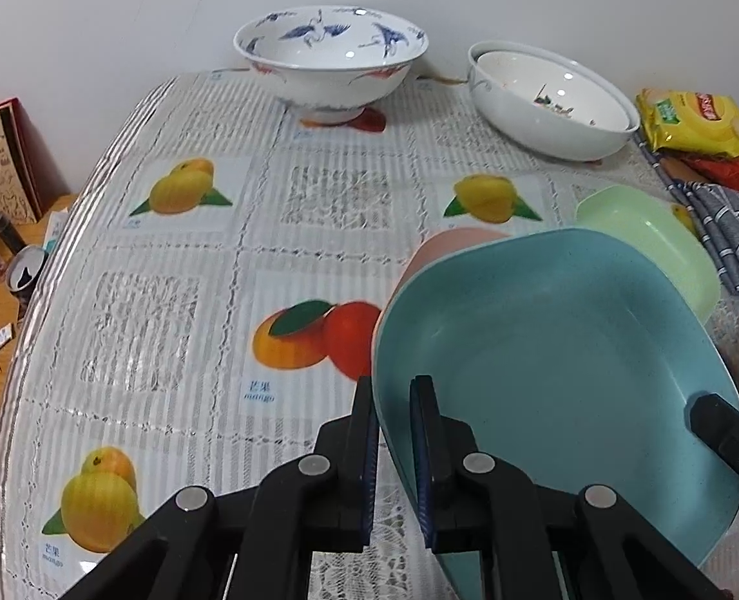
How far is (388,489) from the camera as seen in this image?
188 millimetres

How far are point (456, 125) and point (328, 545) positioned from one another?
0.391 m

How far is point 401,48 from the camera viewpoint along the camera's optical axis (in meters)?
0.345

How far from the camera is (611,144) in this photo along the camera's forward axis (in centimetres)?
30.3

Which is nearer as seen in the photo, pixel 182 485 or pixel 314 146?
pixel 182 485

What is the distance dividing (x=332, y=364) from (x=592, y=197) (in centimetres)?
25.0

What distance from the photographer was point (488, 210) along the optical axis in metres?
0.295

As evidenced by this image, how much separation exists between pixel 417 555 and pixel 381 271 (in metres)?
0.174

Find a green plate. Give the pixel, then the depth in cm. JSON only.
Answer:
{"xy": [649, 232], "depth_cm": 30.7}

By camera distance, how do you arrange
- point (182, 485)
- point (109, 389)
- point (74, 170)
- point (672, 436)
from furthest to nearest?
point (74, 170)
point (109, 389)
point (182, 485)
point (672, 436)

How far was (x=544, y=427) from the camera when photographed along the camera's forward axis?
13.2 cm

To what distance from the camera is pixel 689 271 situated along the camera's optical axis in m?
0.279

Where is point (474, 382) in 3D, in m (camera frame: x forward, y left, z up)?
(0.138, -0.038, -0.030)

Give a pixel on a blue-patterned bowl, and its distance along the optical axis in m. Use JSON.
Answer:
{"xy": [330, 55], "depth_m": 0.381}

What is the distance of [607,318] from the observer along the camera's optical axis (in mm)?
150

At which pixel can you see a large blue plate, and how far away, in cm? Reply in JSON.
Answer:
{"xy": [539, 355], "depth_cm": 14.4}

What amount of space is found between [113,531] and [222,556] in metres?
0.162

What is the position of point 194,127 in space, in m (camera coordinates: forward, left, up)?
(0.338, 0.175, 0.168)

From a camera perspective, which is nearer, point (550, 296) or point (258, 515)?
point (258, 515)

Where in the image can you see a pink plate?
[450, 242]

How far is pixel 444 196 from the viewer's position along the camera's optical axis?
30.1 cm
